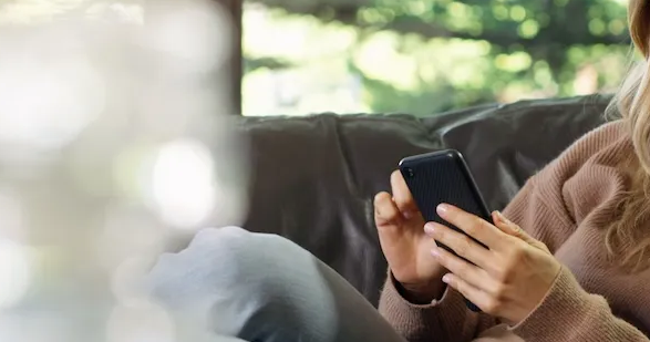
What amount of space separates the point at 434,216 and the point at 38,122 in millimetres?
1319

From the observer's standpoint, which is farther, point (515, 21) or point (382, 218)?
point (515, 21)

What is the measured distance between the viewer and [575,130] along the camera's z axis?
2127mm

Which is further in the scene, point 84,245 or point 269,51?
point 269,51

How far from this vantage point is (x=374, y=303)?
2002 mm

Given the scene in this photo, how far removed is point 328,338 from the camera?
1462 millimetres

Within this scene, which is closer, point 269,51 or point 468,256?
point 468,256

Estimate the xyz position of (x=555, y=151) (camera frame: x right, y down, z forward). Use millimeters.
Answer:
(336, -30, 2109)

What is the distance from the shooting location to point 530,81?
2.75 metres

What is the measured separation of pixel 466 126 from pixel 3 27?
1.87 m

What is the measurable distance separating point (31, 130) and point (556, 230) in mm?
1668

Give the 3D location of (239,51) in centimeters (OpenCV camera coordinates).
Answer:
(-15, -21, 262)

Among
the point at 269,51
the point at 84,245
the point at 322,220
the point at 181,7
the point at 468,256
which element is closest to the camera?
the point at 84,245

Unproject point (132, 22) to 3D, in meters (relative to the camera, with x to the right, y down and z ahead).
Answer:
(-0.04, -0.03, 0.32)

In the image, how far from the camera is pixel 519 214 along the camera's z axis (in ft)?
6.53

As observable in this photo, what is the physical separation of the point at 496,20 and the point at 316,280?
1356mm

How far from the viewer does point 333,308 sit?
4.87 feet

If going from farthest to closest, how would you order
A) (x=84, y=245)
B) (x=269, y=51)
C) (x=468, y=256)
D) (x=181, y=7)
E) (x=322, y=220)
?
(x=269, y=51), (x=322, y=220), (x=468, y=256), (x=181, y=7), (x=84, y=245)

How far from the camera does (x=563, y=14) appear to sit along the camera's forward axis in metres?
2.75

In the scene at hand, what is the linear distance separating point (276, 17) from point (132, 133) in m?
2.40

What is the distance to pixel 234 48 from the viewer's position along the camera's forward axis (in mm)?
2573

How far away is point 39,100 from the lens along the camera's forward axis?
300 mm
